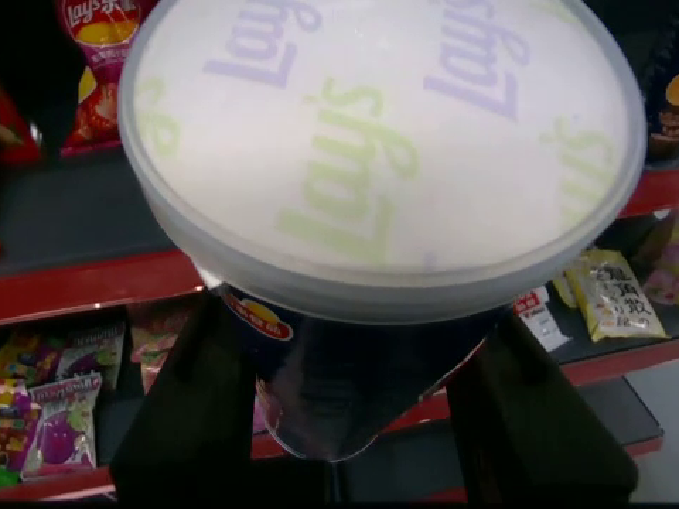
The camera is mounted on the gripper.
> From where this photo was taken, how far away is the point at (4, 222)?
The estimated depth of the point at (4, 222) from the camera is 40 centimetres.
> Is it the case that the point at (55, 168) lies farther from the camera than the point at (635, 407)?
No
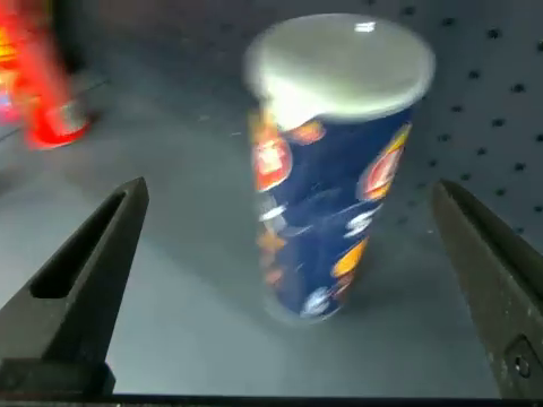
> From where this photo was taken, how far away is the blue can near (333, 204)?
The estimated depth of the blue can near (333, 204) from the camera is 17 centimetres.
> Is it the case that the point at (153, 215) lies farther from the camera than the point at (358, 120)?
Yes
